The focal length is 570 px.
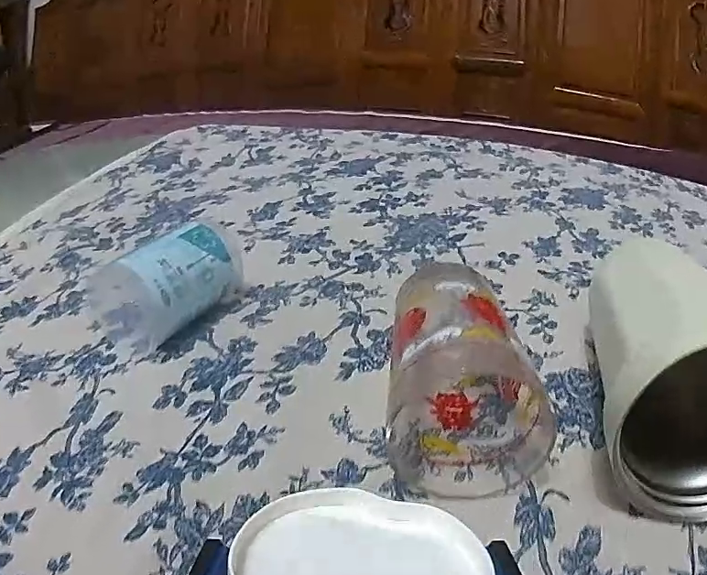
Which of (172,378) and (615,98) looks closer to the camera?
(172,378)

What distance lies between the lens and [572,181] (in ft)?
1.82

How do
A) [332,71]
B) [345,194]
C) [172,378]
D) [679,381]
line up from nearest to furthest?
[679,381] < [172,378] < [345,194] < [332,71]

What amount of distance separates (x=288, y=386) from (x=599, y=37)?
1201 mm

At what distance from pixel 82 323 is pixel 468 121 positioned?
107.9 cm

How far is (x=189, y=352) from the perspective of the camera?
0.31 metres

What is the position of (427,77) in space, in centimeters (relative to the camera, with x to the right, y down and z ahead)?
(17.1, -51.2, 128.4)

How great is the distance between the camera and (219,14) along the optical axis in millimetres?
1427

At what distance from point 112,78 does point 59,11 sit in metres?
0.40

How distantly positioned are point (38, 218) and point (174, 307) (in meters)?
0.35

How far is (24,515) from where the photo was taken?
21.1 cm

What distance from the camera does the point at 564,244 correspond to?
0.42 meters

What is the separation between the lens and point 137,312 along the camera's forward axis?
305 mm

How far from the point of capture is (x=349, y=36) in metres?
1.32

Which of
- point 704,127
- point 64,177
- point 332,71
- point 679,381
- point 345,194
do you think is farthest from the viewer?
point 332,71

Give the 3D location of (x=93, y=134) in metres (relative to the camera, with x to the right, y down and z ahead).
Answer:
(-0.718, -0.466, 1.441)

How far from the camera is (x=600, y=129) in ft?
3.82

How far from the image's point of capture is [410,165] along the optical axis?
0.59m

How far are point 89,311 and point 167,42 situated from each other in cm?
141.8

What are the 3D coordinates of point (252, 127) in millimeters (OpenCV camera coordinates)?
(-138, -227, 760)

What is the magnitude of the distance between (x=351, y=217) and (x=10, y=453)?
0.32 metres

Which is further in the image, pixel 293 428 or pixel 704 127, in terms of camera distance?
pixel 704 127

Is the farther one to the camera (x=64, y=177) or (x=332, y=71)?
(x=332, y=71)
